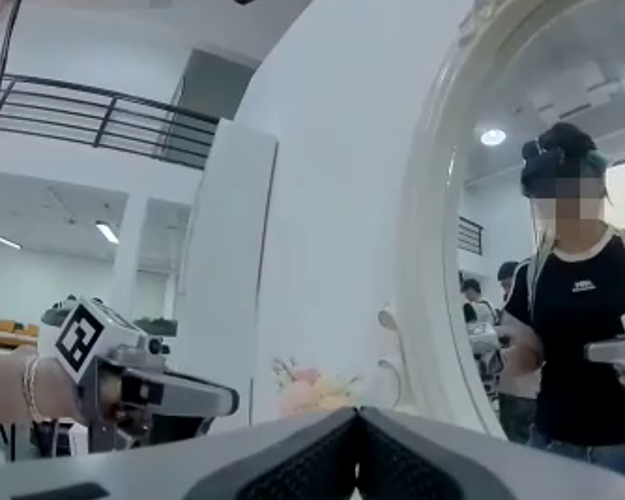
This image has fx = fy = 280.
The spot at pixel (425,227) and the spot at pixel (399,313): distance, in cm?
Answer: That's roughly 10.4 cm.
Which one is more distant from the lens: the spot at pixel (111,362) or the spot at pixel (399,313)?
Answer: The spot at pixel (399,313), by depth.
Of the spot at pixel (446,188) and the spot at pixel (444,375), which is a longer way from the camera?
Answer: My answer is the spot at pixel (446,188).
Can you tell how much farther the camera is from the spot at pixel (255,102) than from the spot at pixel (436,306), in cm?
Answer: It's 186.5 cm deeper.
Not the pixel distance, the real one: how far is the spot at pixel (111,362) from the spot at pixel (444,375), in cm?
Answer: Just about 31.8 cm.
i need the depth for the spot at pixel (425,227)
I need it in cm.
Answer: The spot at pixel (425,227) sits about 30.0 cm away.
